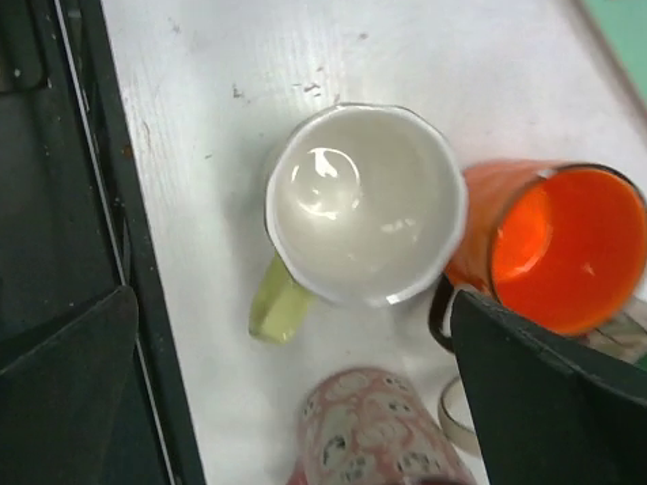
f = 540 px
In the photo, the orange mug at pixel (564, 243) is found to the right of the gripper.
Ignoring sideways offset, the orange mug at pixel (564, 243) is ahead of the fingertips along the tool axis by 12 centimeters.
